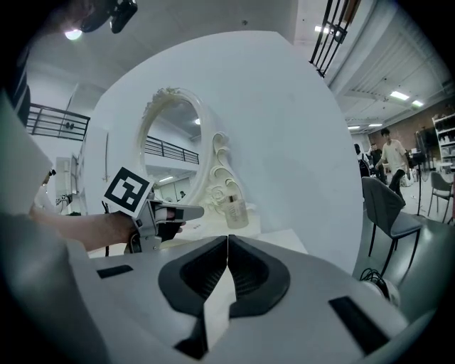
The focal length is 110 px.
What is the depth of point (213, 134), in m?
0.39
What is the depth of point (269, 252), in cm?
6.8
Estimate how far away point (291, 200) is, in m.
0.38
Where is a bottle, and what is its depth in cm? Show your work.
Location: (234, 210)
Opposite edges: (224, 214), (246, 209)
Size in pixels = sqrt((246 - 224)**2 + (214 - 209)**2) = 23 px
True size ~ 6.4 cm
Depth = focal length * true size / size in pixels = 110 * 6.4 / 23 = 30.6 cm
